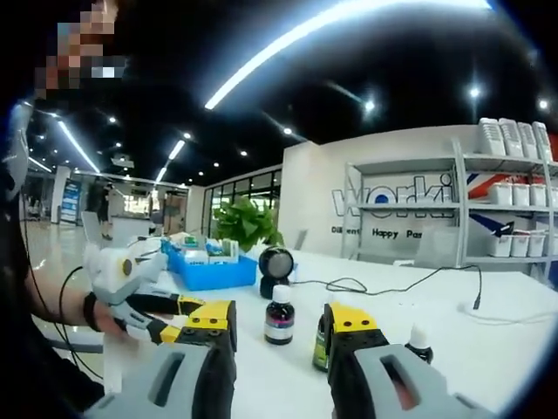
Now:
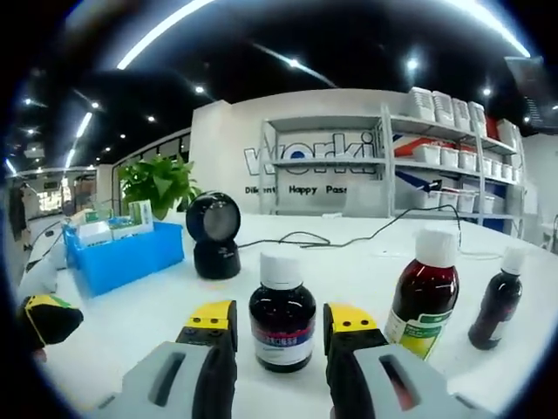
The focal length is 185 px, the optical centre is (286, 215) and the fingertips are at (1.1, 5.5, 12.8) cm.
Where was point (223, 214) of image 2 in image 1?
[282, 261]
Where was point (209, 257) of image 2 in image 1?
[269, 286]
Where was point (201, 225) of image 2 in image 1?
[266, 266]
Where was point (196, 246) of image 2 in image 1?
[263, 278]
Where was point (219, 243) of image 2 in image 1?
[276, 279]
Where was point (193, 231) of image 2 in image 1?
[262, 268]
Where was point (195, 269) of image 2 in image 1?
[260, 291]
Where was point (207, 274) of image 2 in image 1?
[266, 296]
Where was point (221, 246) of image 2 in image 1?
[277, 281]
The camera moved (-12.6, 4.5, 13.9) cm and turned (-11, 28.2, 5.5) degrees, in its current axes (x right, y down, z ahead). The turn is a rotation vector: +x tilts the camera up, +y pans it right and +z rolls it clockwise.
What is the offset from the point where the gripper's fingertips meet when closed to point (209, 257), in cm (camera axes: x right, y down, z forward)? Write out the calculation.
Same point in image 1: (269, 286)
Lens distortion: too large to triangulate
Depth by eye ≈ 26.7 cm
Right of the camera ≈ -12.0 cm
Down from the camera ≈ 6.7 cm
Offset = (right, down, depth) - fingertips = (-12.0, 6.7, 26.7) - (1.1, 5.5, 12.8) = (-13.1, 1.2, 13.9) cm
Between the fingers? no
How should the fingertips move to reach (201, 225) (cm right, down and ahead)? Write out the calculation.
Same point in image 1: (266, 266)
Lens distortion: too large to triangulate
Depth by eye ≈ 25.6 cm
Right of the camera ≈ -12.6 cm
Down from the camera ≈ 1.5 cm
Offset = (right, down, depth) - fingertips = (-12.6, 1.5, 25.6) - (1.1, 5.5, 12.8) = (-13.7, -4.0, 12.8) cm
Between the fingers? no
